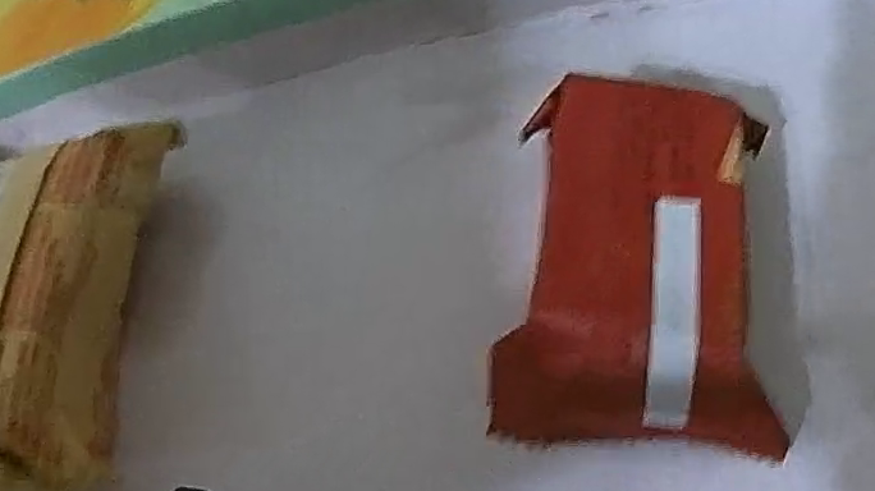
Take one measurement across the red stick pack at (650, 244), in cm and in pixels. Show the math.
Physical size ≈ 7.5 cm
Edge pixels: (637, 438), (662, 86)
Apparent size = √((662 - 637)² + (438 - 86)²) = 353 px
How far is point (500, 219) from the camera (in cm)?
18.4
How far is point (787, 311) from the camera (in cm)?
17.4
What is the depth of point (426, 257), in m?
0.180
